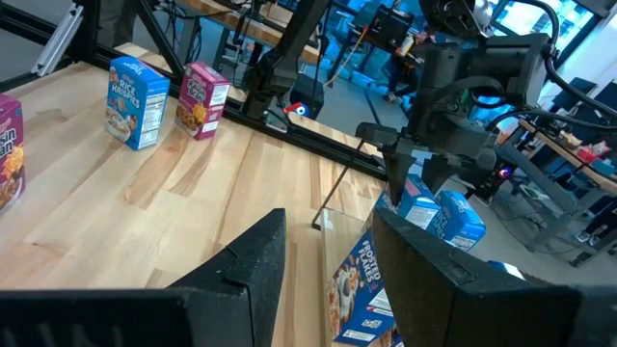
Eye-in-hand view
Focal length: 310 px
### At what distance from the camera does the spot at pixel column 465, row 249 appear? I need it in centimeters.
approx. 42.7 cm

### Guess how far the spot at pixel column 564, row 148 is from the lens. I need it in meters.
approx. 2.911 m

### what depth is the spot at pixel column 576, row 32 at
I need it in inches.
approx. 145.0 in

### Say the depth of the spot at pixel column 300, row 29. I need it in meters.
approx. 0.588 m

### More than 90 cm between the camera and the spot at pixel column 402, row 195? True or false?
false

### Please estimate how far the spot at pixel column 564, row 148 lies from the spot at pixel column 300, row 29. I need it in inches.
approx. 132.5 in

